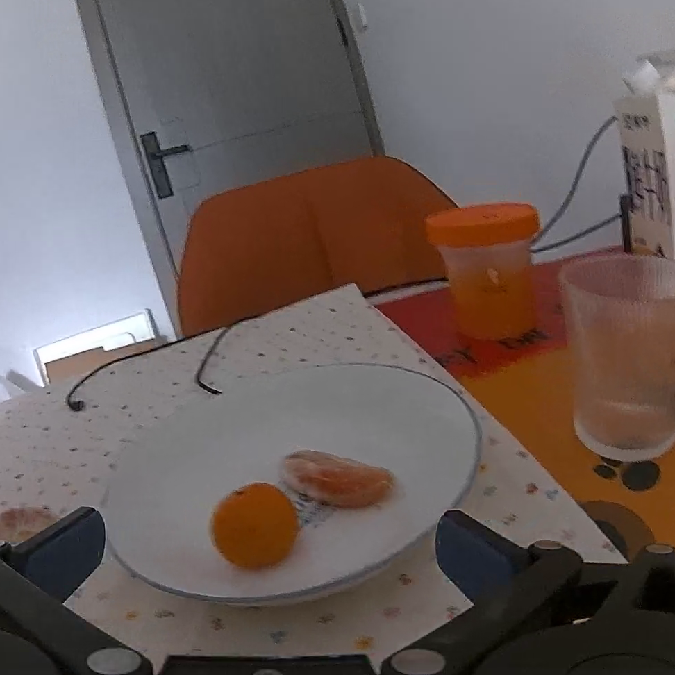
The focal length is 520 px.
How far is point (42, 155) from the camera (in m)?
1.532
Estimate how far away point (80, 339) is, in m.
1.771
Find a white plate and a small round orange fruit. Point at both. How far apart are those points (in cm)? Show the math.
White plate: at (389, 417), depth ≈ 31.2 cm
Small round orange fruit: at (254, 523), depth ≈ 24.1 cm
Offset in the image plane ≈ 9.3 cm
Depth offset = 31.2 − 24.1 = 7.1 cm
Straight-line distance = √(offset in the image plane² + depth offset²) = √(9.3² + 7.1²) = 11.7 cm
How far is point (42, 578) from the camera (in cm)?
9.5
